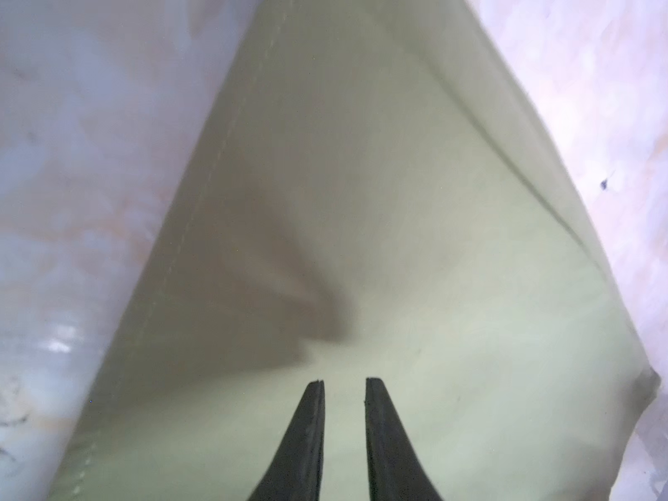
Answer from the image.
The distance from the camera to pixel (97, 80) comes out to 3 inches.
Comparing how far pixel (604, 121) and pixel (28, 240) are from the camera, the farther is pixel (604, 121).
The estimated depth of pixel (147, 112) from the camera is 3 inches.
The depth of pixel (642, 232) is 8 inches.
The vector from pixel (147, 112) to pixel (642, 232) has a length of 13 inches.
The segment joining pixel (28, 240) and pixel (604, 121) has a length of 10 inches.
